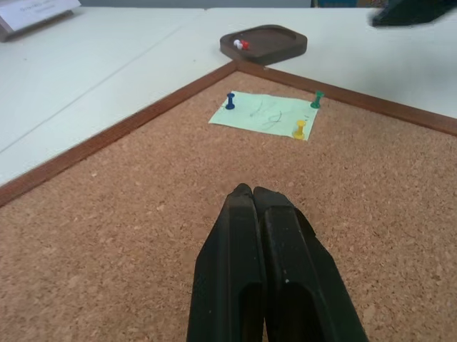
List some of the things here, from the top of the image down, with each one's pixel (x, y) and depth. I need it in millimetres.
dark wooden tray: [269, 44], 329 mm
green push pin: [315, 105], 216 mm
green paper note: [267, 114], 213 mm
yellow push pin: [298, 133], 191 mm
cork board: [107, 248], 139 mm

